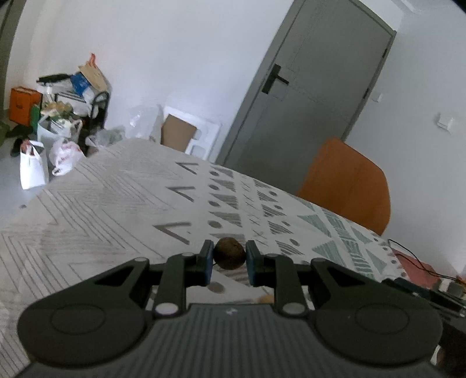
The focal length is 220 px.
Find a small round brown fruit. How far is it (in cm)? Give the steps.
Location: (229, 252)
Edges: (217, 242), (240, 266)
Size in pixels = sqrt((240 - 217)**2 + (266 - 242)**2) = 33 px
Real size ~ 2.1 cm
Depth = focal length * real size / size in pixels = 220 * 2.1 / 33 = 14.0 cm
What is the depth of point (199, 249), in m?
0.234
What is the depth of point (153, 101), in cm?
147.4
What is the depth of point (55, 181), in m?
0.210
